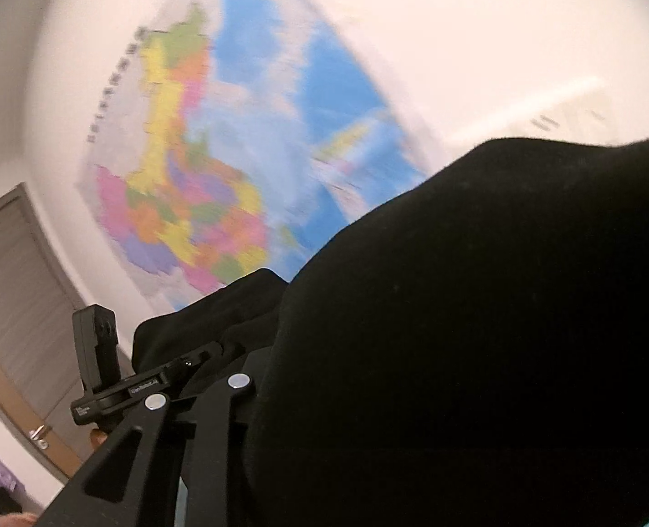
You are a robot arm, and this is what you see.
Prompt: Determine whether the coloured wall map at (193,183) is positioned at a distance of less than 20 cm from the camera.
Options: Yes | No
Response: No

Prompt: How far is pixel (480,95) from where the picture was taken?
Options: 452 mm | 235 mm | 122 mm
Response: 235 mm

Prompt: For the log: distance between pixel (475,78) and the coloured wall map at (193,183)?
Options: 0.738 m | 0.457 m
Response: 0.457 m

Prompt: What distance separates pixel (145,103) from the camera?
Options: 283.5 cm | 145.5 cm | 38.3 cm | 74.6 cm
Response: 38.3 cm

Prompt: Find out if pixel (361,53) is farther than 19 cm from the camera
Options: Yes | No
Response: Yes

